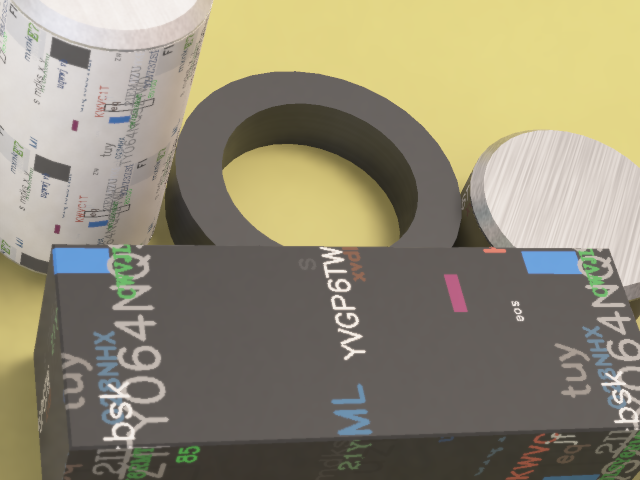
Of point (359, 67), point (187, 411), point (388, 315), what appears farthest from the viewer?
point (359, 67)

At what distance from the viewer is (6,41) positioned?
427 millimetres

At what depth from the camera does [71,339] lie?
41.1 centimetres

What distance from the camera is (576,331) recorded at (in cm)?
46.2

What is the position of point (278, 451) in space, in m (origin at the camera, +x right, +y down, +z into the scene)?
(-0.012, 0.062, 0.412)

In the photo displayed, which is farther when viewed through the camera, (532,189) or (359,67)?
(359,67)

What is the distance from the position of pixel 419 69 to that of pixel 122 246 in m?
0.222

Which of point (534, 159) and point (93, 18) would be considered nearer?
point (93, 18)

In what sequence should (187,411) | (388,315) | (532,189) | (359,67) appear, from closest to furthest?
(187,411) < (388,315) < (532,189) < (359,67)

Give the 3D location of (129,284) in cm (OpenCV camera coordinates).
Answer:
(-5.8, 1.4, 42.9)

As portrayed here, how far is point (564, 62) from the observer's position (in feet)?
2.113

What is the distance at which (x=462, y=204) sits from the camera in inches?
21.36

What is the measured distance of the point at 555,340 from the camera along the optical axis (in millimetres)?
457

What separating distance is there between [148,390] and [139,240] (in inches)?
4.13

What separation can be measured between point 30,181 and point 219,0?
181 mm

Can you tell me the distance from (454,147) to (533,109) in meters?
0.050

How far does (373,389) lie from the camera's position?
427 mm

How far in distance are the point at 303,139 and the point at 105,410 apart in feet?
0.650

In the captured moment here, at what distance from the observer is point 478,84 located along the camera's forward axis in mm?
620

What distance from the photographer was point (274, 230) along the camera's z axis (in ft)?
1.771

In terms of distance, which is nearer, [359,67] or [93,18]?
[93,18]

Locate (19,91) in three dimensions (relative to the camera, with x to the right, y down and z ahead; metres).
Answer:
(-0.093, -0.046, 0.435)

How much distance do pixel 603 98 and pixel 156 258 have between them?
275 mm
